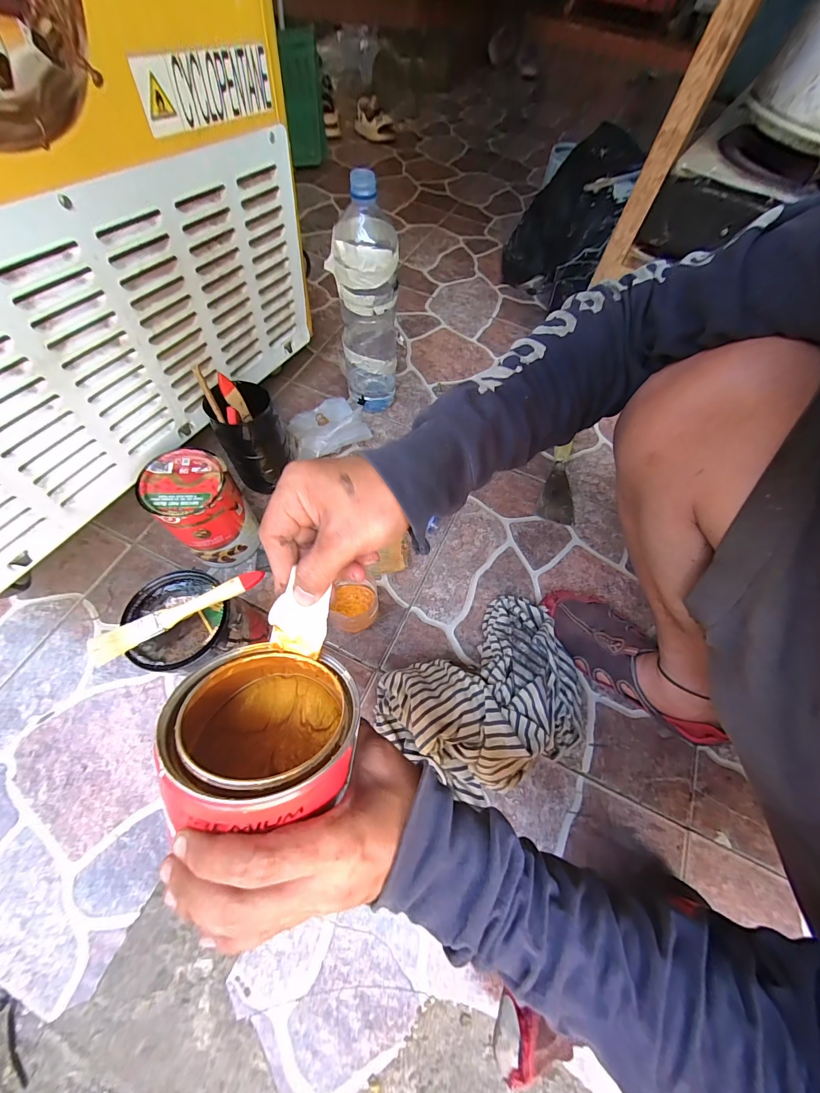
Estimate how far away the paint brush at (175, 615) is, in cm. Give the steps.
Edge pixels: (90, 658), (264, 571)
Real size across the line of sight ~ 18.7 cm
Size in pixels = sqrt((264 - 90)**2 + (658 - 571)**2) = 195 px
Focal length ~ 370 px
Distance = focal length * real size / size in pixels = 370 * 18.7 / 195 = 35.5 cm
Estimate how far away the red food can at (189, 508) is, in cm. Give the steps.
Edge pixels: (153, 459), (254, 561)
Real size across the line of sight ~ 19.1 cm
Size in pixels = sqrt((254 - 153)**2 + (561 - 459)**2) = 144 px
Distance = focal length * real size / size in pixels = 370 * 19.1 / 144 = 49.1 cm
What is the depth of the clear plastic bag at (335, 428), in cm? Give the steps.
Edge pixels: (290, 443), (362, 415)
Real size across the line of sight ~ 13.0 cm
Size in pixels = sqrt((362 - 290)**2 + (443 - 415)**2) = 77 px
Distance = focal length * real size / size in pixels = 370 * 13.0 / 77 = 62.5 cm
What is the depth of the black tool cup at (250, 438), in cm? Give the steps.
Edge pixels: (216, 385), (267, 495)
Real size across the line of sight ~ 17.1 cm
Size in pixels = sqrt((267 - 216)**2 + (495 - 385)**2) = 121 px
Distance = focal length * real size / size in pixels = 370 * 17.1 / 121 = 52.3 cm
